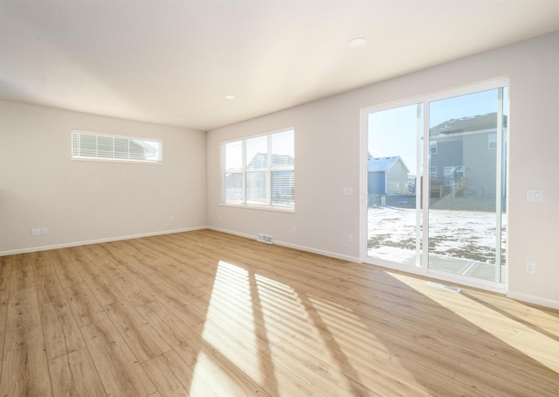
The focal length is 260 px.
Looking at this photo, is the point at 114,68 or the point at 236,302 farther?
the point at 114,68

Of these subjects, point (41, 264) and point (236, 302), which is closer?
point (236, 302)

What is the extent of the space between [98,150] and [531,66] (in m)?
6.93

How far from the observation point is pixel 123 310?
252 centimetres

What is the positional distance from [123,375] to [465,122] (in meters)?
4.11

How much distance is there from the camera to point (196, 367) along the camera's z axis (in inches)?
68.2

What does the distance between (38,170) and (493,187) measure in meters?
7.09

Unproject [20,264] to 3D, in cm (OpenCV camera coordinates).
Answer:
(-398, 101, 397)

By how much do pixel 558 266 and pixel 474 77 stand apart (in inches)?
84.3

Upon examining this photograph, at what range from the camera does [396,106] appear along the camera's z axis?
3.65 m

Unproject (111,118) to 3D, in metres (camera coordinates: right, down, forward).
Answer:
(-3.58, -1.70, 5.50)

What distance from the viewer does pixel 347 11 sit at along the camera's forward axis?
2.20m

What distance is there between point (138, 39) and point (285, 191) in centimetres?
335

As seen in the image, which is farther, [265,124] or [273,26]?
[265,124]

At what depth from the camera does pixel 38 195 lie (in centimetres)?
472

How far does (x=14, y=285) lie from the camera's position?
3158 millimetres

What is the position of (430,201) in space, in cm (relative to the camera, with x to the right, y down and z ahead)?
(197, 4, 337)

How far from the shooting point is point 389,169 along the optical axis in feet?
12.4

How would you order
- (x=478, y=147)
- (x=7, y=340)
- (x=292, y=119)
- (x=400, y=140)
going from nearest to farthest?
(x=7, y=340) → (x=478, y=147) → (x=400, y=140) → (x=292, y=119)

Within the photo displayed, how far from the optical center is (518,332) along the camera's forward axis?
6.98 ft

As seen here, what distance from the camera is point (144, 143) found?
602 centimetres

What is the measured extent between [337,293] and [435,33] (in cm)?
283

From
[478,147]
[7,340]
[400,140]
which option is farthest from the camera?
[400,140]
